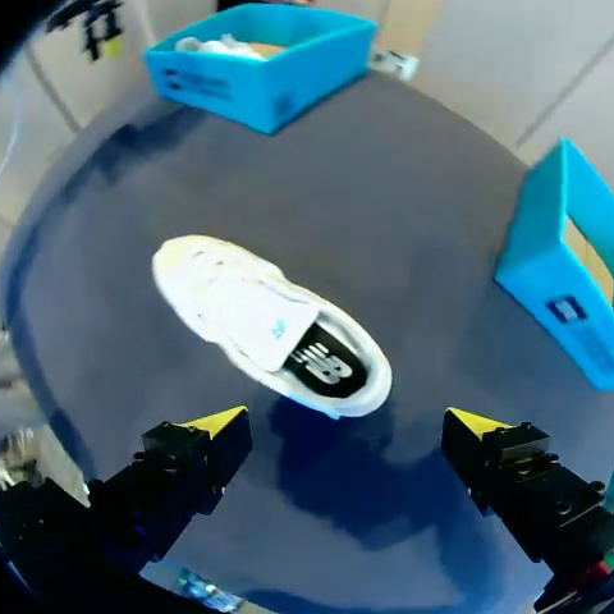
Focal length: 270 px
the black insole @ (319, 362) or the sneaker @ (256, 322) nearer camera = the sneaker
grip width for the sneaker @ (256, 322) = 8.5 cm
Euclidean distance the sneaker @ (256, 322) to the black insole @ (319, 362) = 7.9 cm
